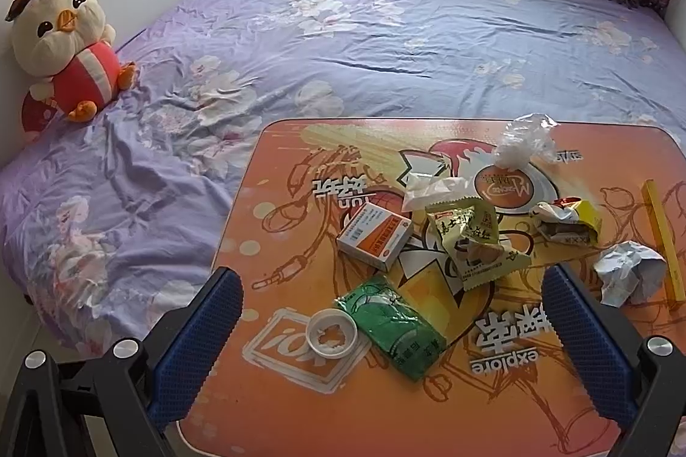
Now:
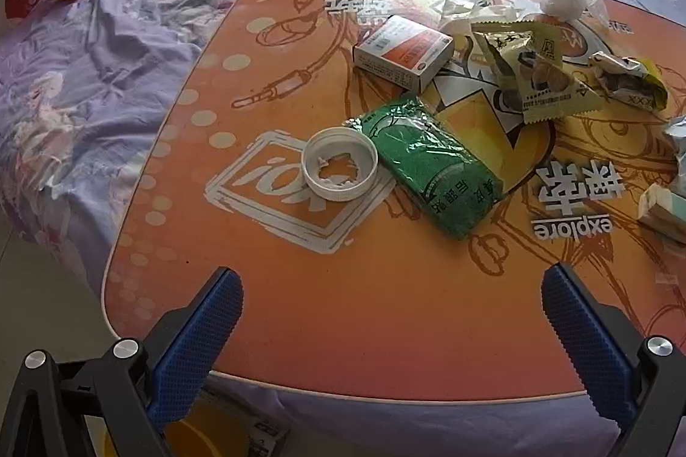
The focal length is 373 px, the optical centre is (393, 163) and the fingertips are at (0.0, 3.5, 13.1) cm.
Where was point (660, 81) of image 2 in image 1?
[594, 219]
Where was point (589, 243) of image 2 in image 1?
[517, 372]
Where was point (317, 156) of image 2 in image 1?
[316, 328]
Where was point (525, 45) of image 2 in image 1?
[461, 231]
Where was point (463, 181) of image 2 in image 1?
[416, 342]
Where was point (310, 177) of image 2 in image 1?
[312, 345]
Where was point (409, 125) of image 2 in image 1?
[378, 302]
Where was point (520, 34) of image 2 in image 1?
[462, 214]
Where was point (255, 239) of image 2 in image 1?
[280, 386]
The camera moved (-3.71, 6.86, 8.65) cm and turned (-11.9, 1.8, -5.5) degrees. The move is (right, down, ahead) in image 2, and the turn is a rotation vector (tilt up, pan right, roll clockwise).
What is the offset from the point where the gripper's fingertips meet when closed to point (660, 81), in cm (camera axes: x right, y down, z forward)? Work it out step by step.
Same point in image 1: (594, 219)
Lens distortion: too large to triangulate
Depth by eye ≈ 22.2 cm
Right of the camera ≈ 20.0 cm
Down from the camera ≈ -6.2 cm
From the fingertips = (right, down, depth) − fingertips = (20.0, -6.2, 22.2) − (0.0, 3.5, 13.1) = (20.0, -9.7, 9.1) cm
Would the fingertips close on that exact spot? no
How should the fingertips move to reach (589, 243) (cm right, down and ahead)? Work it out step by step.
Same point in image 1: (517, 372)
Lens distortion: large, but it has little effect on this depth
Without the rotation = (517, 372) rotated by (11.9, -1.8, 5.5) degrees = (479, 287)
Disparity in x = 479 − 589 = -110 px
Pixels from centre = 479 − 393 = 86 px
Depth = (focal length × move right − pixels from centre × move ahead) ÷ disparity = (373 × (-3.71) − 86 × 8.65) ÷ (-110) = (-1383.83 − 743.9) ÷ (-110) = -2127.73 ÷ (-110) = 19.3 cm
Right of the camera ≈ 11.5 cm
Down from the camera ≈ 4.7 cm
From the fingertips = (right, down, depth) − fingertips = (11.5, 4.7, 19.3) − (0.0, 3.5, 13.1) = (11.5, 1.2, 6.2) cm
Would the fingertips close on that exact spot? no
